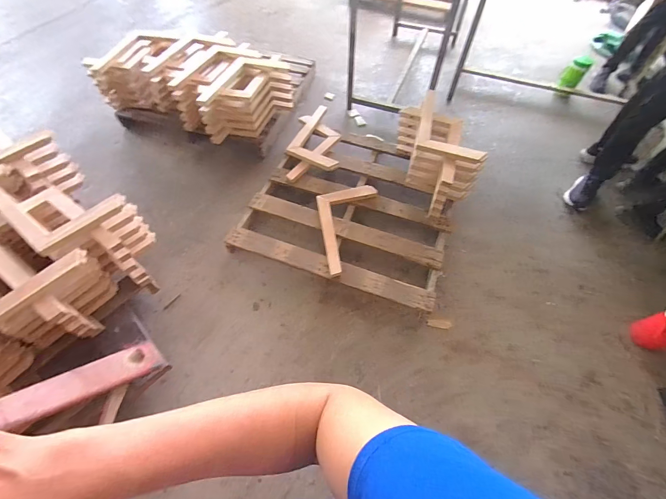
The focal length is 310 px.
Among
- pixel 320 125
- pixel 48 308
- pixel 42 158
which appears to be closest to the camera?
pixel 48 308

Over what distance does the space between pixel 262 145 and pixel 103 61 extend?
1.007m

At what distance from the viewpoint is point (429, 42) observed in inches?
84.73

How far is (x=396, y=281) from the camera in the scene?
4.265ft

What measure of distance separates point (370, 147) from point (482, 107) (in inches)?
30.24

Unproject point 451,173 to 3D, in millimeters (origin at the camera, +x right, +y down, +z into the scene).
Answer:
(481, -309, 1245)

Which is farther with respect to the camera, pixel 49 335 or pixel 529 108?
pixel 529 108

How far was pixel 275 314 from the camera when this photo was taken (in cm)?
131.5

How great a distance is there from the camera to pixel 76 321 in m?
0.996

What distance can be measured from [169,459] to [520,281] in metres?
1.495

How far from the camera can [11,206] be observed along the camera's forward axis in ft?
4.000

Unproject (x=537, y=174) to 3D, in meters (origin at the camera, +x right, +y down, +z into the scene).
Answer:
(1.083, -0.399, 1.626)

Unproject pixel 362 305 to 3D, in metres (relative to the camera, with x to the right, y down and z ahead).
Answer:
(0.128, 0.242, 1.338)

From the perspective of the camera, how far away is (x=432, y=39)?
7.037 feet

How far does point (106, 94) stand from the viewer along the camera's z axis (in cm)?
187.5

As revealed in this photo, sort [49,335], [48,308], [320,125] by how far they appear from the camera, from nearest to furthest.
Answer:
[48,308]
[49,335]
[320,125]

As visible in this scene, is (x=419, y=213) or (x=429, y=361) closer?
(x=429, y=361)

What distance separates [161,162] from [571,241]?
2.233m

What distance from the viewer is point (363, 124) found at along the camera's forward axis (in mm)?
1878

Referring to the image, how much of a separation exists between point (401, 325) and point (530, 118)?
56.11 inches

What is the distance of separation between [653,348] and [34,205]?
2.380m

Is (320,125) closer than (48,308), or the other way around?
(48,308)

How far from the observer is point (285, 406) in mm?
260
